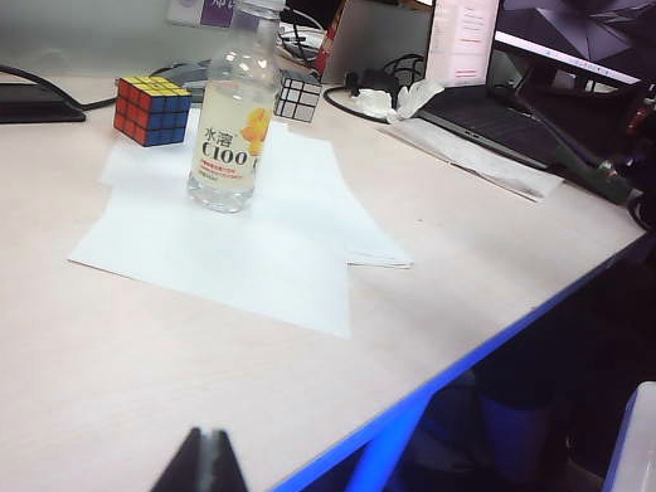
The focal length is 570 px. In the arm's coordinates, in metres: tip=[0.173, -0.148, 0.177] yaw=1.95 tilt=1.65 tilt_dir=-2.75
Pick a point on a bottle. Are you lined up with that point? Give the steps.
Bottle: at (243, 82)
Spot straight below the gripper: below the image
Error right in the image ≈ -0.005 m
Error up in the image ≈ 0.403 m
Image right, in the arm's axes = (cos(yaw), sin(yaw)) = (cos(1.95), sin(1.95)) = (-0.370, 0.929)
Image up, in the arm's axes = (-sin(yaw), cos(yaw)) = (-0.929, -0.370)
Move = error right × image right + error up × image up = -0.005 × (-0.370, 0.929) + 0.403 × (-0.929, -0.370) = (-0.373, -0.154) m
Goal = tip + move = (0.173, -0.148) + (-0.373, -0.154) = (-0.200, -0.302) m
Length of the move = √((-0.373)² + (-0.154)²) = 0.404 m
Lined up (within 0.02 m)? 0.404 ≥ 0.02, so no
